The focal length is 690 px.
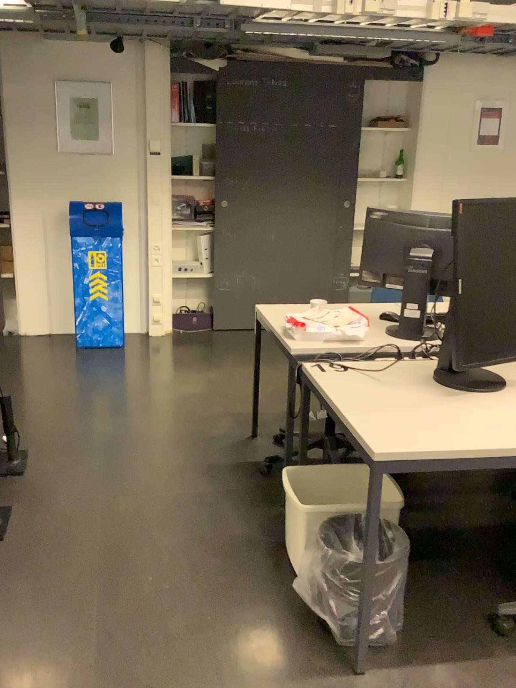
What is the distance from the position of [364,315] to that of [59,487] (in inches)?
63.2

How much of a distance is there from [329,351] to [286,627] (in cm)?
105

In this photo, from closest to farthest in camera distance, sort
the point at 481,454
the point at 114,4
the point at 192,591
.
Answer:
the point at 481,454 → the point at 192,591 → the point at 114,4

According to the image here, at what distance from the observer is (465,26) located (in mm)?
3504

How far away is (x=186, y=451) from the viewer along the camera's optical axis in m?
3.57

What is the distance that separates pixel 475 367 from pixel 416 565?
83 cm

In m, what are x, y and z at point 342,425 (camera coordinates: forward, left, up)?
(2.14, -0.26, -0.25)

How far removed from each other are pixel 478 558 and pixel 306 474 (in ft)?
2.42

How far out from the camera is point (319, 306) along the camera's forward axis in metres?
3.37

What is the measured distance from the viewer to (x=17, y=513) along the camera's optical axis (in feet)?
9.49

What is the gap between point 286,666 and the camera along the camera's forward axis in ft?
6.90

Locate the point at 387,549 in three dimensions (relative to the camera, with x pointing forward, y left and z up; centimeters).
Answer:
(225, -42, -66)

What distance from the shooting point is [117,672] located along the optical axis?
2.05 meters

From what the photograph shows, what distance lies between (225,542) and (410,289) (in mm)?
1383

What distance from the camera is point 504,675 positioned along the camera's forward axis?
2.12 metres

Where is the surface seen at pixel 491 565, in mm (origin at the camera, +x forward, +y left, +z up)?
(2670, -893, -848)

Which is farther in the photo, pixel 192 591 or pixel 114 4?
pixel 114 4

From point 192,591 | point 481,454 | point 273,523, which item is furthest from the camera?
point 273,523

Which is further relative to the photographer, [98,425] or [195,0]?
[98,425]

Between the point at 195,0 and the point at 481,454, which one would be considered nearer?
the point at 481,454

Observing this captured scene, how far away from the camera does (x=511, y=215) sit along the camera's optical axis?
7.61ft

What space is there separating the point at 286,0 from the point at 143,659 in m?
2.91

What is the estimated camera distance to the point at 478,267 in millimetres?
2327
